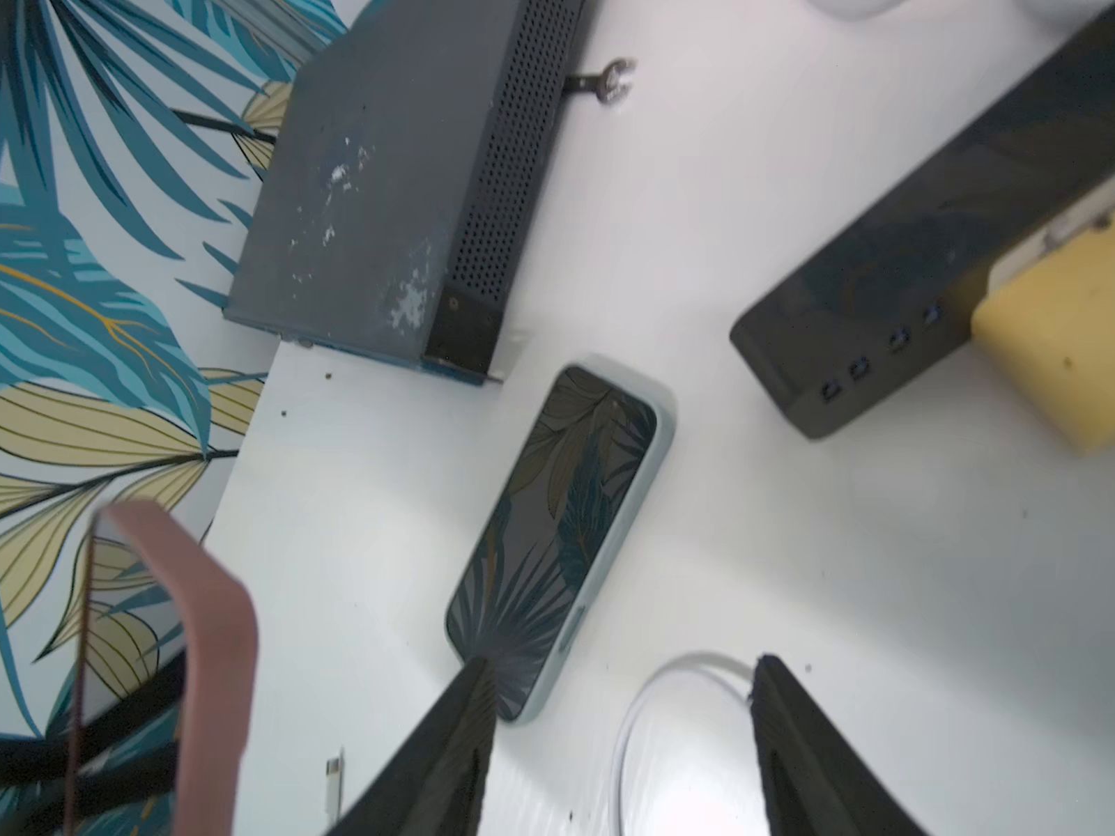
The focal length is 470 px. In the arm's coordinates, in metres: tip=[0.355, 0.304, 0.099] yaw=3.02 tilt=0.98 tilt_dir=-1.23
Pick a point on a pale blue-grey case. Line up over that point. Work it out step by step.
Pale blue-grey case: at (613, 551)
Where the gripper would land: (761, 652)
Offset right in the image: about -0.059 m
Offset up in the image: about 0.034 m
Image right, in the arm's axes = (cos(yaw), sin(yaw)) = (cos(3.02), sin(3.02)) = (-0.993, 0.121)
Image up, in the arm's axes = (-sin(yaw), cos(yaw)) = (-0.121, -0.993)
Move = offset right * image right + offset up * image up = -0.059 * (-0.993, 0.121) + 0.034 * (-0.121, -0.993) = (0.054, -0.041) m
New position = tip + move = (0.355, 0.304) + (0.054, -0.041) = (0.409, 0.263) m
Distance to move = sqrt(0.054^2 + (-0.041)^2) = 0.068 m
Lined up before moving (within 0.02 m)? 0.068 >= 0.02, so no
